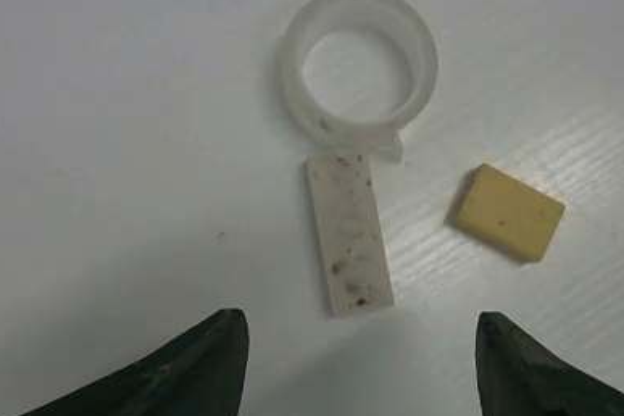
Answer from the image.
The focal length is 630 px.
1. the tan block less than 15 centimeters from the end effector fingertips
Yes
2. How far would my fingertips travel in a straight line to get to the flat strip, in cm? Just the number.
6.8
